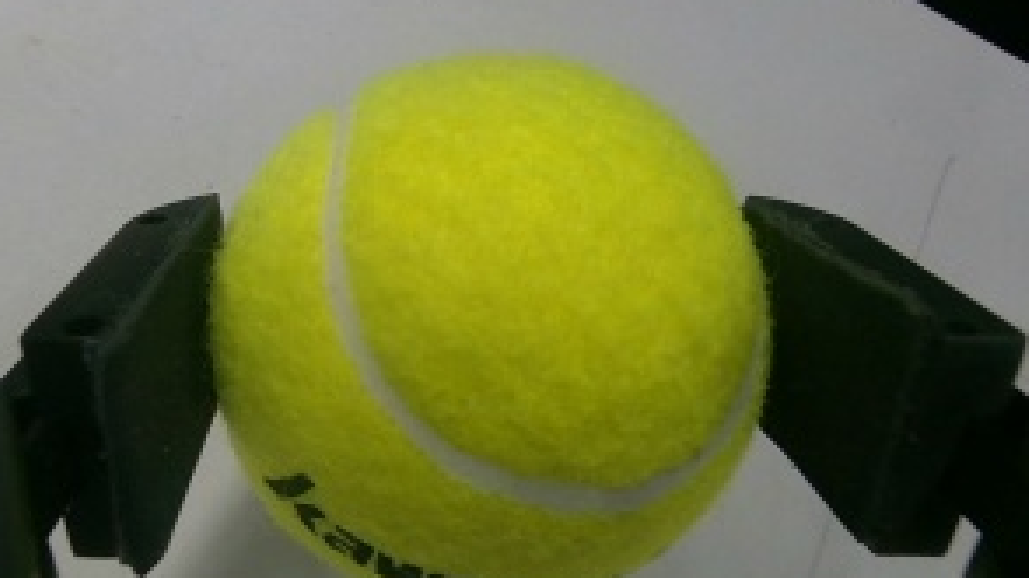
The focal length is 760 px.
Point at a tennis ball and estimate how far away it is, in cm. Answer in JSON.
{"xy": [488, 320], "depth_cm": 6.8}
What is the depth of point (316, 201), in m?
0.077
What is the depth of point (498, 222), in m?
0.069
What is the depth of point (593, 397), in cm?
6.9
